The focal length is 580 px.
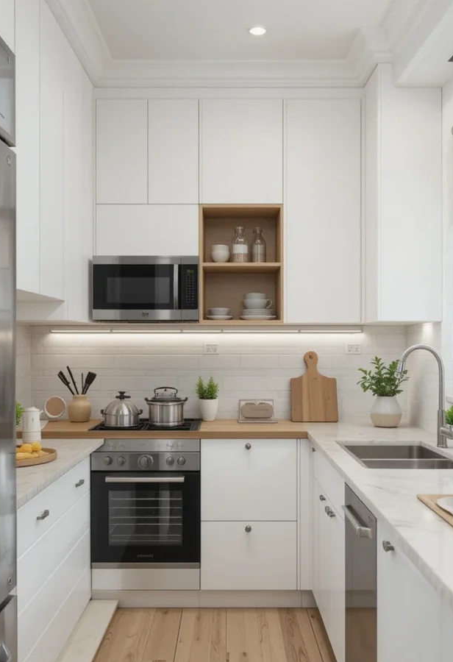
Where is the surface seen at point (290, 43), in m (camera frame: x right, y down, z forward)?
(0.34, -1.51, 3.11)

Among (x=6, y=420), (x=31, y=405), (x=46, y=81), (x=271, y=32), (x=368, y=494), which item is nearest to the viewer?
(x=6, y=420)

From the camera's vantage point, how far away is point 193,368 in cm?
364

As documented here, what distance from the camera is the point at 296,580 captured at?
121 inches

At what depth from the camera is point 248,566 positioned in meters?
3.08

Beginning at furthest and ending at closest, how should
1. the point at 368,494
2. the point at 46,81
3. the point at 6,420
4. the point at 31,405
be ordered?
the point at 31,405
the point at 46,81
the point at 368,494
the point at 6,420

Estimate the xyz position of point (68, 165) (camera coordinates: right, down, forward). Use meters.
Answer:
(-0.77, -0.81, 2.86)

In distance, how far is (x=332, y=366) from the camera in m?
3.64

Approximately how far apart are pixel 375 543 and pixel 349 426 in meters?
1.56

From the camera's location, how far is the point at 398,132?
3.06 m

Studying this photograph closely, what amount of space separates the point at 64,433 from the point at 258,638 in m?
1.41

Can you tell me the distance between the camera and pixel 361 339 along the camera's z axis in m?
3.64

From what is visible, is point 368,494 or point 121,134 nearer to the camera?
point 368,494

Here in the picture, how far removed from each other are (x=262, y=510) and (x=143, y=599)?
0.80 m

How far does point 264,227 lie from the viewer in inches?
145

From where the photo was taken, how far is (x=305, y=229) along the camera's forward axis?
335cm

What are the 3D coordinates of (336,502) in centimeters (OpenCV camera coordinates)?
(45, 71, 239)

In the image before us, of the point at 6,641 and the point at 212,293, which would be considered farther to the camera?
the point at 212,293

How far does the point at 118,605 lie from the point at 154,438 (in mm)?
912

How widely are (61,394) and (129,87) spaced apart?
1.87 m

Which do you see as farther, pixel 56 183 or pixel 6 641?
pixel 56 183

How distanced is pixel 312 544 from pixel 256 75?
2.60 meters

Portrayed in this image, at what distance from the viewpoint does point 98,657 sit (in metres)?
2.54
